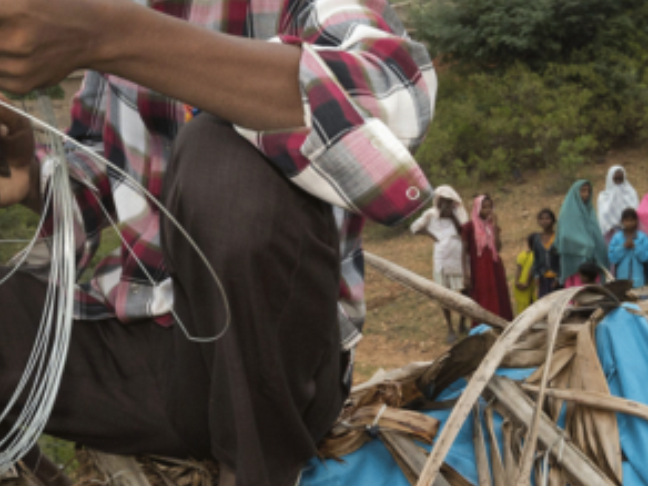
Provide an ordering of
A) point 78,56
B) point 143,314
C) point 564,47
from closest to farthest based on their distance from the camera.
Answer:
point 78,56 → point 143,314 → point 564,47

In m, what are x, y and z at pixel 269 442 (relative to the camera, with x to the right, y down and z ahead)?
(-0.09, 0.31, 1.69)

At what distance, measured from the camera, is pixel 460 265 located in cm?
898

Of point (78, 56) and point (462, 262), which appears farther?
point (462, 262)

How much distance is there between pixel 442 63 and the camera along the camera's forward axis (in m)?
20.3

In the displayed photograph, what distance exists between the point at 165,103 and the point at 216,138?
485mm

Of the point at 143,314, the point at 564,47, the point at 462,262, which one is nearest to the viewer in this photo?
the point at 143,314

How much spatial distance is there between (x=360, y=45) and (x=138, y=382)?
75 centimetres

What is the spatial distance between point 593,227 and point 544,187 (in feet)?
24.3

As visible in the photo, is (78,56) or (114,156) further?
(114,156)

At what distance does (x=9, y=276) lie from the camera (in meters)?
1.90

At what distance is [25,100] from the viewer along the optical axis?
2051 millimetres

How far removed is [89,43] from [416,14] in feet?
65.5

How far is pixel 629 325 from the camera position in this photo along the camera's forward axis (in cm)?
202

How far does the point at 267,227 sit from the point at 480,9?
18.3 meters

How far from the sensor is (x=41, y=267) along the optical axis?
6.55 ft

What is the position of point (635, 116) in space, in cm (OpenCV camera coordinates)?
(486, -202, 1731)

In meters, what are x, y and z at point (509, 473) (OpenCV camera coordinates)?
(0.30, 0.38, 1.84)

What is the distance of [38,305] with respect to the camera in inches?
76.9

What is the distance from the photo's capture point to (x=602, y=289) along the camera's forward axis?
210 centimetres

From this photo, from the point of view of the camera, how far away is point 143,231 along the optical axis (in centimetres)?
197

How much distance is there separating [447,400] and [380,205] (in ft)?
2.59

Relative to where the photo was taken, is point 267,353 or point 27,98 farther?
point 27,98
